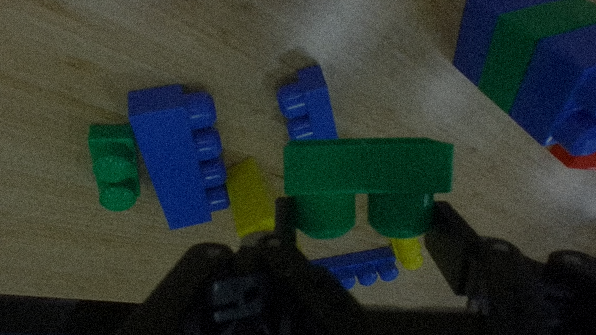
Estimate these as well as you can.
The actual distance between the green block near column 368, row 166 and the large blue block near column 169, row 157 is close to 0.194 m.
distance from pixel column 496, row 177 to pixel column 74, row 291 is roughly 0.508 m
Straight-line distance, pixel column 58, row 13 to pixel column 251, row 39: 0.118 m.
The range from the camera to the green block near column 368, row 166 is 0.135 m.
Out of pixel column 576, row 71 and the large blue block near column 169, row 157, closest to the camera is pixel column 576, row 71.
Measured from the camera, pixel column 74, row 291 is 0.420 m away.
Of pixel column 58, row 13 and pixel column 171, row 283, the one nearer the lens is pixel column 171, row 283.
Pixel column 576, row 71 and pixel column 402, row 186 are 0.170 m apart.
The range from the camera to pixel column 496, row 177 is 0.486 m.
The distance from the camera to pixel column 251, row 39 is 0.277 m.
